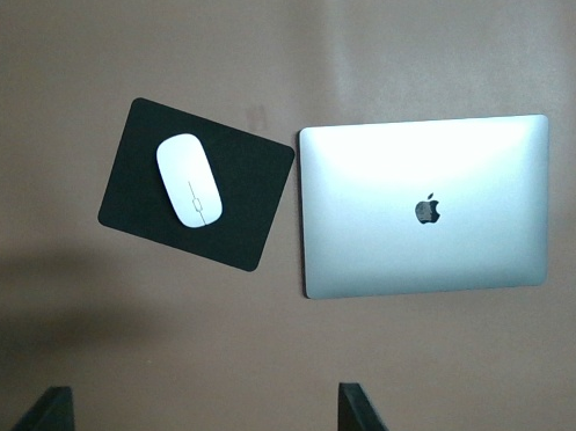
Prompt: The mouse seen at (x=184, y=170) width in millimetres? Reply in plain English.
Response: 56 mm, roughly.

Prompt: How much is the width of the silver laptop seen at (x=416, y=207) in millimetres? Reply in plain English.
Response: About 208 mm.

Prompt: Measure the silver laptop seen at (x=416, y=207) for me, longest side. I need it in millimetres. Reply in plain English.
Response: It measures roughly 304 mm.

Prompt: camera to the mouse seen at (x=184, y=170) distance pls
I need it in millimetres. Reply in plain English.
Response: Roughly 525 mm.

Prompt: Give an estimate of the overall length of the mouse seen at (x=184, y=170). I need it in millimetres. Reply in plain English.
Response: 112 mm end to end.

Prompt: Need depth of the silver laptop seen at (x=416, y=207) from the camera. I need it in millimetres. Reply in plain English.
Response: Around 547 mm.

